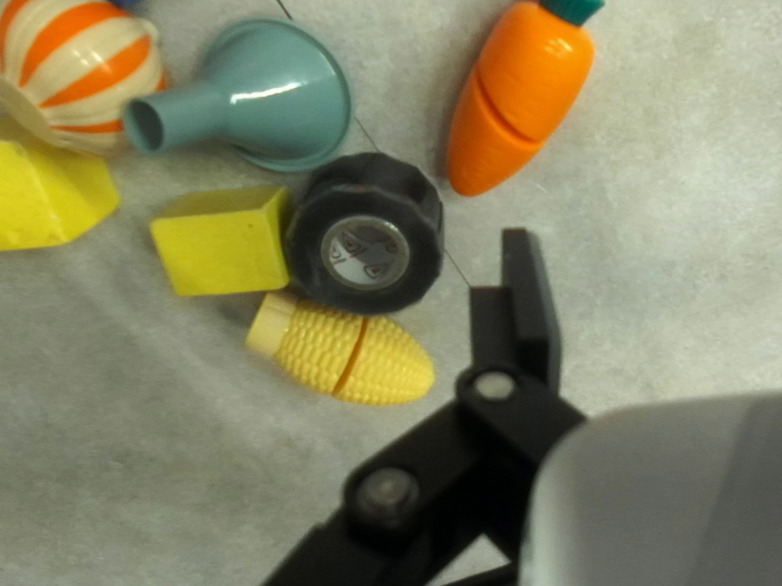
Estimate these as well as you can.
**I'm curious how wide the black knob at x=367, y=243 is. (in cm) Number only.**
5.3

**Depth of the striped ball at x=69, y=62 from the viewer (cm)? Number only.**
19.2

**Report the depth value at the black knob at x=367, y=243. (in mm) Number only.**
247

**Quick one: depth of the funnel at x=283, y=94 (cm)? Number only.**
22.3

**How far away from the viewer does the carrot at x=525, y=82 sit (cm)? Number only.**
21.4

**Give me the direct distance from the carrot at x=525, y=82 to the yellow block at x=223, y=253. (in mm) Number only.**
118

